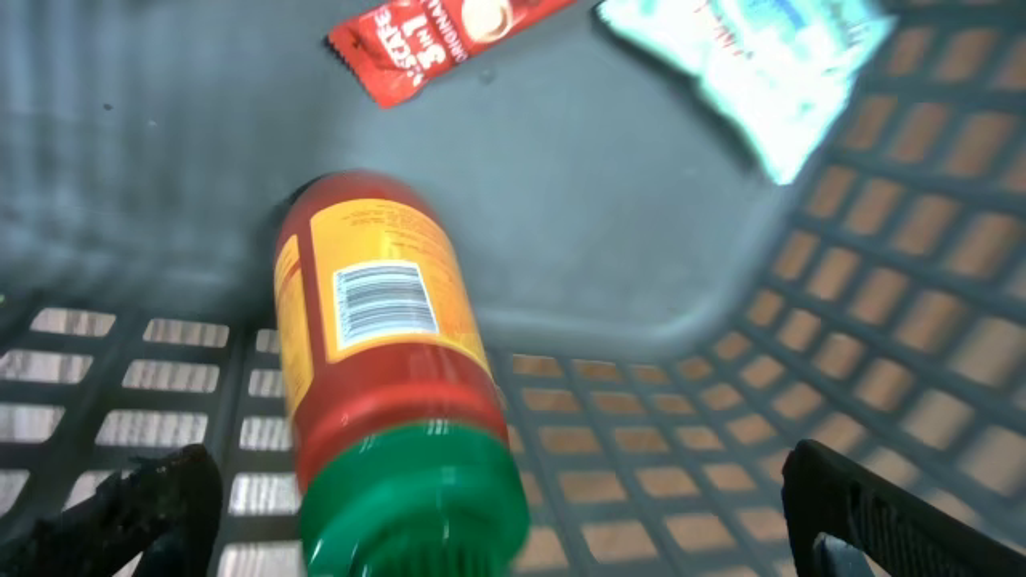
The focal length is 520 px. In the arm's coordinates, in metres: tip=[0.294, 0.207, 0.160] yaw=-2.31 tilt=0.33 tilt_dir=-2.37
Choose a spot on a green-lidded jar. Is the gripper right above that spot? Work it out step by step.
Green-lidded jar: at (414, 512)
Spot straight below the gripper: (398, 217)
Gap right in the image ≈ -0.017 m (as if seen from straight overhead; perspective puts the point's pixel right of the landing spot)
Gap up in the image ≈ -0.005 m
Image right, in the arm's axes = (cos(yaw), sin(yaw)) = (cos(-2.31), sin(-2.31)) = (-0.674, -0.739)
Image up, in the arm's axes = (-sin(yaw), cos(yaw)) = (0.739, -0.674)
Move = gap right * image right + gap up * image up = -0.017 * (-0.674, -0.739) + (-0.005) * (0.739, -0.674) = (0.008, 0.016) m
Target = tip + move = (0.294, 0.207) + (0.008, 0.016) = (0.302, 0.223) m
Distance to move = sqrt(0.008^2 + 0.016^2) = 0.018 m
Lined up (within 0.02 m)? 0.018 < 0.02, so yes
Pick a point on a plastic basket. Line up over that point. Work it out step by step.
Plastic basket: at (845, 343)
Spot straight below the gripper: (398, 217)
Gap right in the image ≈ 0.190 m
Gap up in the image ≈ -0.056 m
Image right, in the arm's axes = (cos(yaw), sin(yaw)) = (cos(-2.31), sin(-2.31)) = (-0.674, -0.739)
Image up, in the arm's axes = (-sin(yaw), cos(yaw)) = (0.739, -0.674)
Move = gap right * image right + gap up * image up = 0.190 * (-0.674, -0.739) + (-0.056) * (0.739, -0.674) = (-0.169, -0.103) m
Target = tip + move = (0.294, 0.207) + (-0.169, -0.103) = (0.125, 0.104) m
Distance to move = sqrt((-0.169)^2 + (-0.103)^2) = 0.198 m
Lined up before the move (within 0.02 m)? 0.198 >= 0.02, so no
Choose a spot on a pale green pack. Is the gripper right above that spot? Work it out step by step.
Pale green pack: at (775, 55)
Spot straight below the gripper: (398, 217)
Gap right in the image ≈ 0.155 m
Gap up in the image ≈ 0.064 m
Image right, in the arm's axes = (cos(yaw), sin(yaw)) = (cos(-2.31), sin(-2.31)) = (-0.674, -0.739)
Image up, in the arm's axes = (-sin(yaw), cos(yaw)) = (0.739, -0.674)
Move = gap right * image right + gap up * image up = 0.155 * (-0.674, -0.739) + 0.064 * (0.739, -0.674) = (-0.057, -0.158) m
Target = tip + move = (0.294, 0.207) + (-0.057, -0.158) = (0.237, 0.049) m
Distance to move = sqrt((-0.057)^2 + (-0.158)^2) = 0.168 m
Lined up (within 0.02 m)? 0.168 >= 0.02, so no
